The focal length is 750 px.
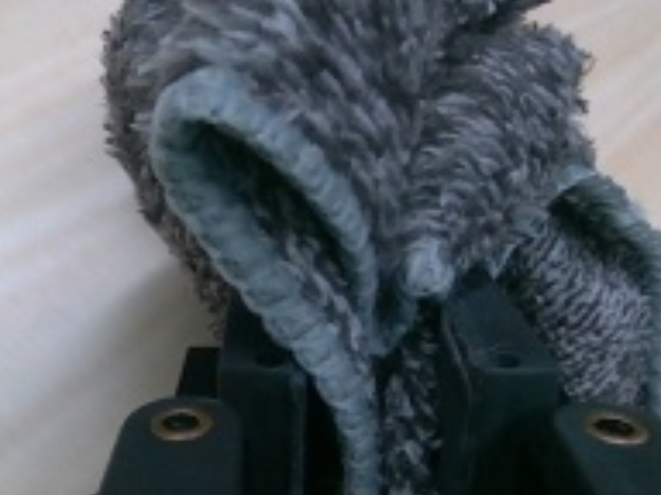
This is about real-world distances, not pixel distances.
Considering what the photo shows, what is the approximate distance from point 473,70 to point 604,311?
36 millimetres

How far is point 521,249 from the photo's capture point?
0.326 feet

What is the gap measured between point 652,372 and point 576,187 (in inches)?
1.12

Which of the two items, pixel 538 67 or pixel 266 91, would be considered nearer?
pixel 266 91

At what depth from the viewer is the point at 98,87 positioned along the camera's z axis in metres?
0.189

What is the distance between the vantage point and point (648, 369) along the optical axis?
4.11 inches

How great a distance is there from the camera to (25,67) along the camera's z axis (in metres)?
0.187

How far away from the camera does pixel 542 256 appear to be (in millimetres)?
100

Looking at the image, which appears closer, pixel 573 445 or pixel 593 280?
pixel 573 445

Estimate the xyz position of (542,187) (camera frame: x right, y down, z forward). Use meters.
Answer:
(0.026, -0.007, 0.095)

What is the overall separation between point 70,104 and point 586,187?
0.435ft

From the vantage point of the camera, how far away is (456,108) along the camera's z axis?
9.2cm

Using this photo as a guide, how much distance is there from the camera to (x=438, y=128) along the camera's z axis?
0.297 ft

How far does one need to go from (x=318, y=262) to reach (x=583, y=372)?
4.2 cm

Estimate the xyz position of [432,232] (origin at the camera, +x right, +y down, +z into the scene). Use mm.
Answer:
(11, -2, 85)

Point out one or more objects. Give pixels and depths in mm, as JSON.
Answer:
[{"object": "cloth", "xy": [373, 122], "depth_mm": 82}]

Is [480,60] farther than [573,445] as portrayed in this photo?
Yes

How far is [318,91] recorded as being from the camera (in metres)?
0.078
